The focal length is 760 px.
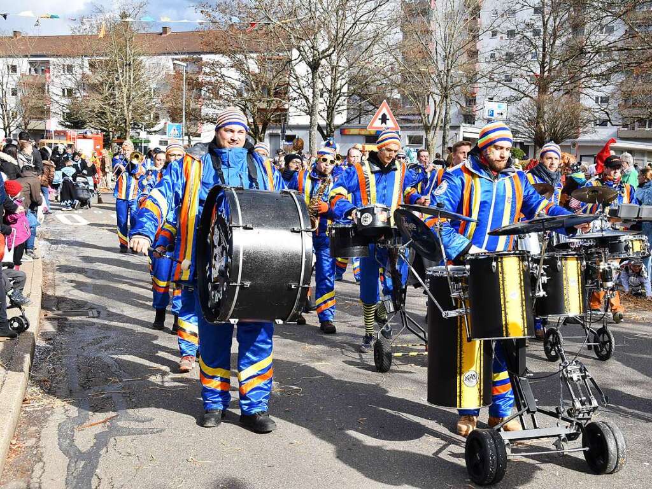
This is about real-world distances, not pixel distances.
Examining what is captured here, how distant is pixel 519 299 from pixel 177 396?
292cm

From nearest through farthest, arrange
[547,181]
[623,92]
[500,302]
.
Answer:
[500,302], [547,181], [623,92]

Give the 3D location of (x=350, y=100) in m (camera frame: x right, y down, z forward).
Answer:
(1.29, -7.58, 40.00)

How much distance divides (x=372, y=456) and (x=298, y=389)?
1.49 metres

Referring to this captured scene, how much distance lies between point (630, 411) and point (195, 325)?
3.58 metres

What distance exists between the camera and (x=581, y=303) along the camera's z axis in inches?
173

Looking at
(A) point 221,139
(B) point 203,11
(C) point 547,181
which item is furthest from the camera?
(B) point 203,11

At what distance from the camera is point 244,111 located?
136ft

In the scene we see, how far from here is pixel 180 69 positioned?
6041cm

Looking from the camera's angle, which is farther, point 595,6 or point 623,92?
point 623,92

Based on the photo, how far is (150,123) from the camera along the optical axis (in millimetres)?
59844

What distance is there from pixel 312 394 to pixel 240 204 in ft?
6.79

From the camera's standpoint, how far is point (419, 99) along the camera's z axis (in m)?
32.9

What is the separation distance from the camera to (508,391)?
4.77 m

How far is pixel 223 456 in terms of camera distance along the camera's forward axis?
14.9ft

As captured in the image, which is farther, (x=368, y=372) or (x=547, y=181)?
(x=547, y=181)

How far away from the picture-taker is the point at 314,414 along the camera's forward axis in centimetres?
537

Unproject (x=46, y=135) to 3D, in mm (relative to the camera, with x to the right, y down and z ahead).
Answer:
(-24661, -9623, 66812)

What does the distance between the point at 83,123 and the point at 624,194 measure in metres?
60.7

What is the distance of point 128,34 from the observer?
2034 inches

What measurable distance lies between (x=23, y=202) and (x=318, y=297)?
4.91 meters

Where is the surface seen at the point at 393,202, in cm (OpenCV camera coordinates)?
(65, -41, 725)

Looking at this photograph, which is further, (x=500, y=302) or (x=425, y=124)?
(x=425, y=124)
